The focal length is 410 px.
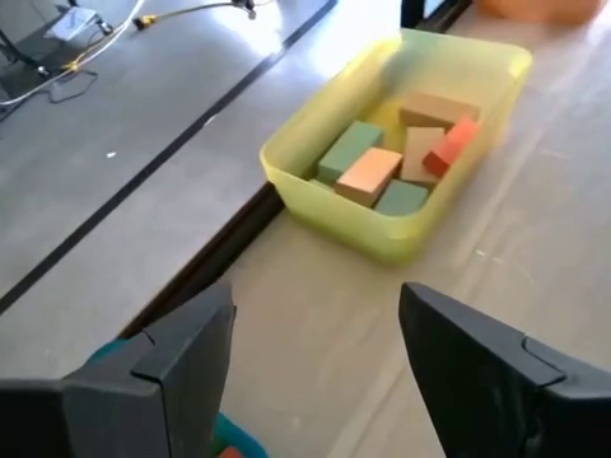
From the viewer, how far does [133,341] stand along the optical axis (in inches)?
2.76

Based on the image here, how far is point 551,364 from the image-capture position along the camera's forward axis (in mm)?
66

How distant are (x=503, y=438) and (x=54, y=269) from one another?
1739 mm

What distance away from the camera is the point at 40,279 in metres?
1.471

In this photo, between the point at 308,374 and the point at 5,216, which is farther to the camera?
the point at 5,216

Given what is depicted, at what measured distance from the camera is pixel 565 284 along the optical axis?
27.5cm

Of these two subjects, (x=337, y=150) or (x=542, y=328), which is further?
(x=337, y=150)

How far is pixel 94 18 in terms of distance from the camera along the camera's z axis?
2.566 m

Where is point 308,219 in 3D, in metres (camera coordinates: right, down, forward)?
(0.002, -0.007, 0.320)

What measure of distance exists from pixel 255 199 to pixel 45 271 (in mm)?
1508

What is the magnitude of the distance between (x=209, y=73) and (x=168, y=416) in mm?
2290

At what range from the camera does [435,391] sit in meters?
0.088

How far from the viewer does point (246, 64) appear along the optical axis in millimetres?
2118

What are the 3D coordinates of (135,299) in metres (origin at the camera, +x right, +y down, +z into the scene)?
(-0.575, 0.239, 1.342)

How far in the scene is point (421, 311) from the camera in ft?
0.305

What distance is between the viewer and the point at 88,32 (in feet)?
8.358

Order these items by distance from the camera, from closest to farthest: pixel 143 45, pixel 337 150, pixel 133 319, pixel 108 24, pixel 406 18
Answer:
pixel 133 319 → pixel 337 150 → pixel 406 18 → pixel 143 45 → pixel 108 24

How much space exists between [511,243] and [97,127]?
7.122ft

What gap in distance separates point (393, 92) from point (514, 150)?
0.393 feet

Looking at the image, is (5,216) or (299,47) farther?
(299,47)

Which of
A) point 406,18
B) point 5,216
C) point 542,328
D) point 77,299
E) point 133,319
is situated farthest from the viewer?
point 5,216

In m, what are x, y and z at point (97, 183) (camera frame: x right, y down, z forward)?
(-0.926, -0.201, 1.752)

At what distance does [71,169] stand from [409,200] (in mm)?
1955
